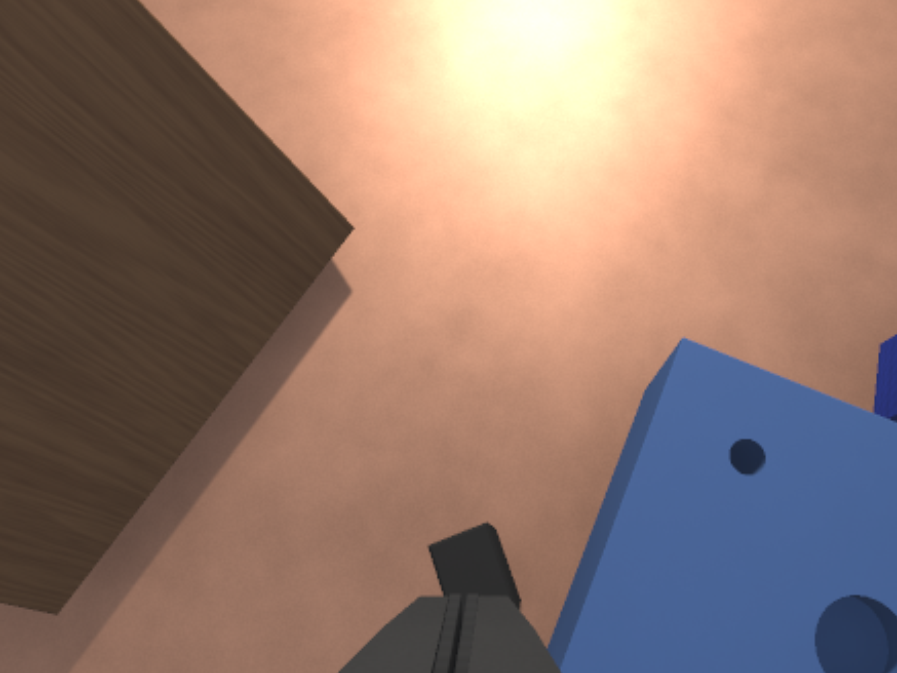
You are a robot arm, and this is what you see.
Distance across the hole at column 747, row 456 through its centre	0.009 m
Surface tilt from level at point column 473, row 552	0 degrees
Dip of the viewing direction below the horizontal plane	72 degrees
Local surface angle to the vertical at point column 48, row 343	27 degrees
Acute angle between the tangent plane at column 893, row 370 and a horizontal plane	89 degrees
